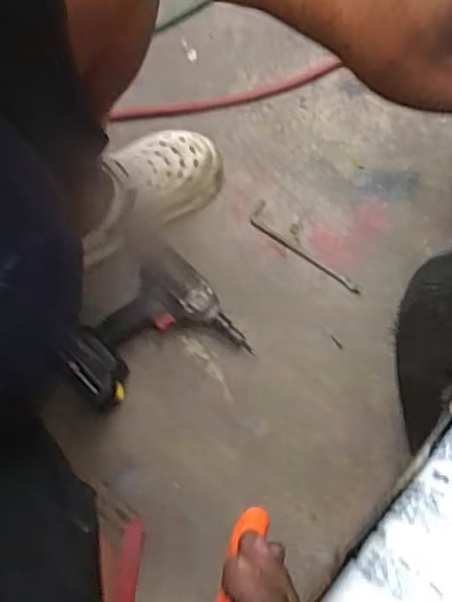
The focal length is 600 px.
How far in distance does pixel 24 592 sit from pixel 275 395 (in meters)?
0.451

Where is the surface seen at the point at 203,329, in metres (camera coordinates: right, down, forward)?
(-0.030, 0.043, 0.871)

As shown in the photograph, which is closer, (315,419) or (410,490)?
(410,490)

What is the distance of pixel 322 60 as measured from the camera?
93.7 centimetres

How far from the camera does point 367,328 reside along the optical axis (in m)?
0.849

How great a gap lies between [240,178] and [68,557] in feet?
1.973

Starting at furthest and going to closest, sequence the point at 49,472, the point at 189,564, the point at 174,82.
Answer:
the point at 174,82, the point at 189,564, the point at 49,472

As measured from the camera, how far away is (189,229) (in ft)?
2.939

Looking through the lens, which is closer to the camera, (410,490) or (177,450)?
(410,490)

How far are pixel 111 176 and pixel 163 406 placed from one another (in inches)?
12.87

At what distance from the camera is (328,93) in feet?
3.052

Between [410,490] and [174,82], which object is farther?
[174,82]

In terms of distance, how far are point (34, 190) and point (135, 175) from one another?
384 millimetres

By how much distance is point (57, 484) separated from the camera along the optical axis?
0.516 metres

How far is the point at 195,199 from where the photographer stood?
35.48 inches

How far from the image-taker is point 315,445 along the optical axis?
813mm

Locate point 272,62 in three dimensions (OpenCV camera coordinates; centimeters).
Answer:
(7.6, -37.8, 96.0)

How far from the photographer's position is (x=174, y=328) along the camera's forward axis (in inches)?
34.41

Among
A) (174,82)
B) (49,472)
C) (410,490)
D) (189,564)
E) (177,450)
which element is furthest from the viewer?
(174,82)

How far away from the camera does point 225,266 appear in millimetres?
888

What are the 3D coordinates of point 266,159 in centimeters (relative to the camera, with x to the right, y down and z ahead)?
(6.4, -21.6, 91.8)

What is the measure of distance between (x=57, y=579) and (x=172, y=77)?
751 mm

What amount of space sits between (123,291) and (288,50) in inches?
18.01
